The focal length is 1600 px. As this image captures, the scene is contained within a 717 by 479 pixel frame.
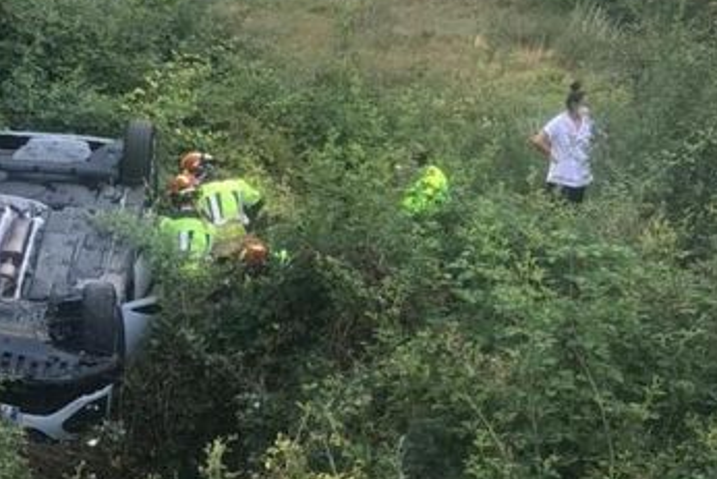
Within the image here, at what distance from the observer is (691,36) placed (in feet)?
44.6

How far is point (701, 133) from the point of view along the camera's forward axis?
1105 cm

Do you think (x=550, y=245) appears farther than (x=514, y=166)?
No

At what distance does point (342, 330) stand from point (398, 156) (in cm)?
364

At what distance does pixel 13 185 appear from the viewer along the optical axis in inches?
389

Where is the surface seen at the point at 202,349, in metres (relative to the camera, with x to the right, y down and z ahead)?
(-0.80, 0.56, 8.12)

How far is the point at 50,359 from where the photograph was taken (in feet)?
26.9

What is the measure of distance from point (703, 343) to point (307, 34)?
11807 mm

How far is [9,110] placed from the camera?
11832 millimetres

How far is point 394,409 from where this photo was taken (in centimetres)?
664

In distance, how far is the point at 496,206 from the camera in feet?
28.5

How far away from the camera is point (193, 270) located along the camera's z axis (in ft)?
27.9

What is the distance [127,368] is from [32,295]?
3.06 ft

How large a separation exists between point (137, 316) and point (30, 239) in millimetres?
1040

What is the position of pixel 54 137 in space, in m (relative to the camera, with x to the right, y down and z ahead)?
(-1.98, -0.66, 10.45)

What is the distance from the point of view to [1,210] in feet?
30.9

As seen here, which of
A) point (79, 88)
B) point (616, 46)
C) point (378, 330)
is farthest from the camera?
point (616, 46)

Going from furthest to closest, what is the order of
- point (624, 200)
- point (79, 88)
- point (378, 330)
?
point (79, 88) > point (624, 200) > point (378, 330)

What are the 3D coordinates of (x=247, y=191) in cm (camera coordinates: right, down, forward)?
(-68, -29, 990)

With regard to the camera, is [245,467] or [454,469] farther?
[245,467]

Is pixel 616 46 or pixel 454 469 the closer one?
pixel 454 469

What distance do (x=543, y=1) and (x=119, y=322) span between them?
1358 cm

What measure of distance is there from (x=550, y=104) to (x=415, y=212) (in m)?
6.55
